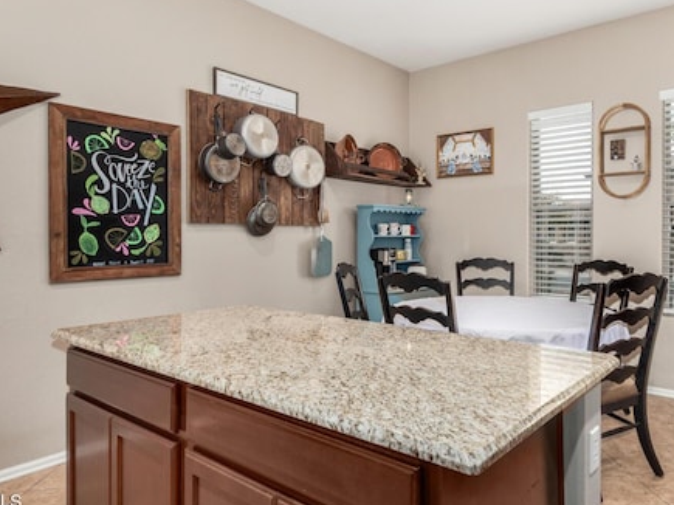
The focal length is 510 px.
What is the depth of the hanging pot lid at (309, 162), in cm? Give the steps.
Endpoints: (305, 141), (305, 189)
Real size ≈ 38.9 cm
Apparent size = 189 - 141 = 48 px
Depth = focal length × real size / apparent size = 510 × 38.9 / 48 = 413.3 cm
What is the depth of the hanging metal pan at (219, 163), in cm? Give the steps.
Endpoints: (200, 153), (238, 177)
Real size ≈ 30.6 cm
Apparent size = √((238 - 200)² + (177 - 153)²) = 45 px
Depth = focal length × real size / apparent size = 510 × 30.6 / 45 = 346.8 cm
